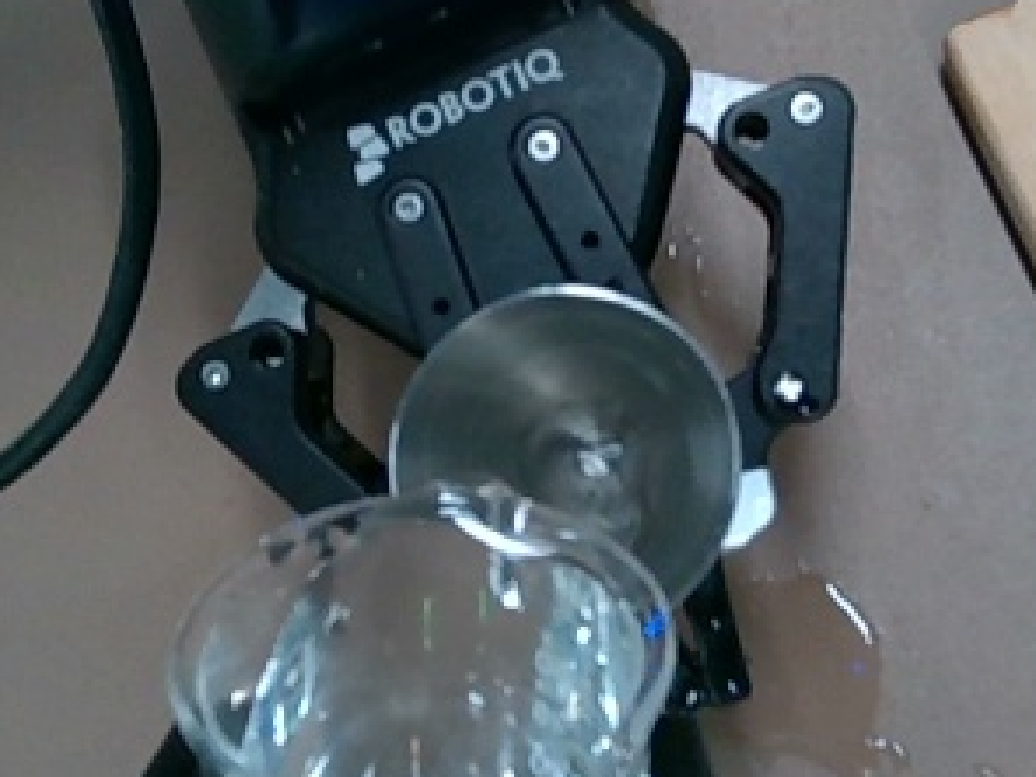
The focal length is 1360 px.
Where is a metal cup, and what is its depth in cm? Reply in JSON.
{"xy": [582, 446], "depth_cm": 16.6}
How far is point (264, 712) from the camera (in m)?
0.144
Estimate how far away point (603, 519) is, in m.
0.166
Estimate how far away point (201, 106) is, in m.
0.383
